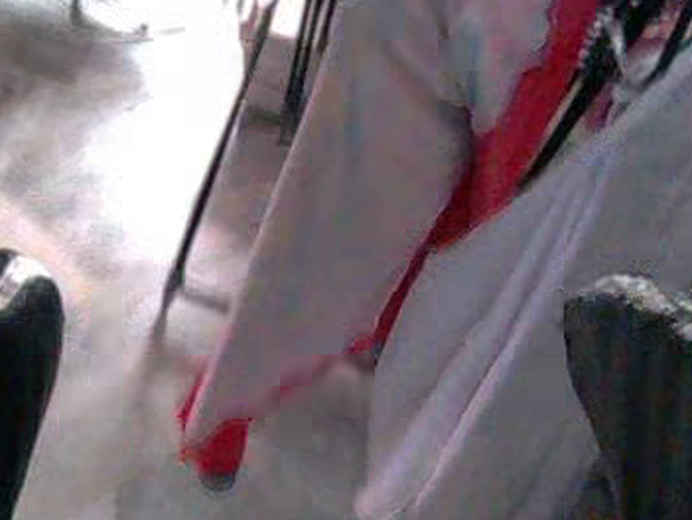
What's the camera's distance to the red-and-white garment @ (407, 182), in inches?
About 25.4 in.
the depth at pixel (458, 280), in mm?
About 619 mm.
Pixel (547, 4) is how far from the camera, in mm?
About 626 mm.
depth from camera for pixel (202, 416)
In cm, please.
About 68.4 cm.
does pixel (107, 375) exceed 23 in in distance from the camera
Yes.
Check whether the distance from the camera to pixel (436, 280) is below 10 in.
No.
